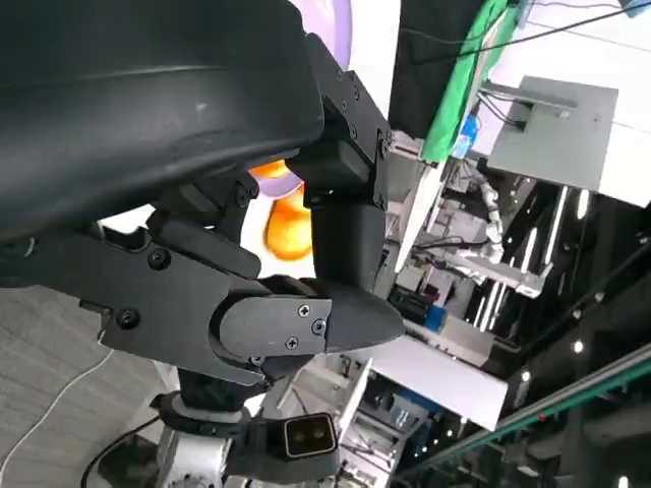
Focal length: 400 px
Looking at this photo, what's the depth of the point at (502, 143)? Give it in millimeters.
1334 millimeters

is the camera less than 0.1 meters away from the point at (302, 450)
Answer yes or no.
no

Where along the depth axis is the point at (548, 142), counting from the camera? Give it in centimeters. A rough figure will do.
131 centimeters

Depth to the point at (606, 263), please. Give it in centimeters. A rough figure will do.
369 centimeters

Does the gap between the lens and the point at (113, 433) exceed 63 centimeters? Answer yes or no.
yes

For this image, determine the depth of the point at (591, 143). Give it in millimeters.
1283 millimeters

